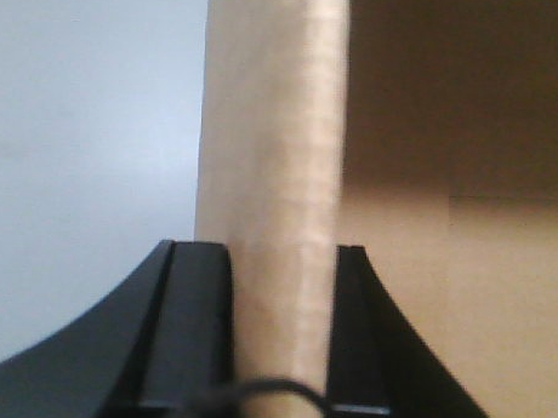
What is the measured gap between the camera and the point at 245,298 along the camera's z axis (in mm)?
93

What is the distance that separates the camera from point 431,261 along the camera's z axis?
348 millimetres

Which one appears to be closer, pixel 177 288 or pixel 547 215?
pixel 177 288

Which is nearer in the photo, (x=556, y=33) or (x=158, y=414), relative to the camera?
(x=158, y=414)

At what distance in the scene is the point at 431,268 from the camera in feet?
1.144

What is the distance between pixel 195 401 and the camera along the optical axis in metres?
0.076

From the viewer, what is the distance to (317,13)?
0.083 metres

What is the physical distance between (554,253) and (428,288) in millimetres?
75

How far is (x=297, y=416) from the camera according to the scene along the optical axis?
0.075 m

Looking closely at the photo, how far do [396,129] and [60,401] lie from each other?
0.291m

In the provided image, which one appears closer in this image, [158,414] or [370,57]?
[158,414]

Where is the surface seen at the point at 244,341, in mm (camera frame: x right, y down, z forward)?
(-5, 19, 90)

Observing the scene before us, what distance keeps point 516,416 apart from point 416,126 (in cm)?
16.6

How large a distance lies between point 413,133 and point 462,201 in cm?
5.1

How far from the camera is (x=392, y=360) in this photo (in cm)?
8.4

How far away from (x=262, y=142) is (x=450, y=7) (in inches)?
11.38

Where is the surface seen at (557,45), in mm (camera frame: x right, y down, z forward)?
(166, -98, 361)

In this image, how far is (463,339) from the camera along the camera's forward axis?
0.346 m

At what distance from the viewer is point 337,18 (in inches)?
3.23

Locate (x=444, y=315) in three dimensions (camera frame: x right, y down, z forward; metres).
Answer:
(0.092, 0.059, 0.347)

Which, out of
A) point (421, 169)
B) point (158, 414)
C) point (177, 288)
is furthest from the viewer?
point (421, 169)

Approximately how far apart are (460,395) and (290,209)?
31 mm

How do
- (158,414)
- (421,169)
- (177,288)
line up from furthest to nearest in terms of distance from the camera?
(421,169) > (177,288) > (158,414)
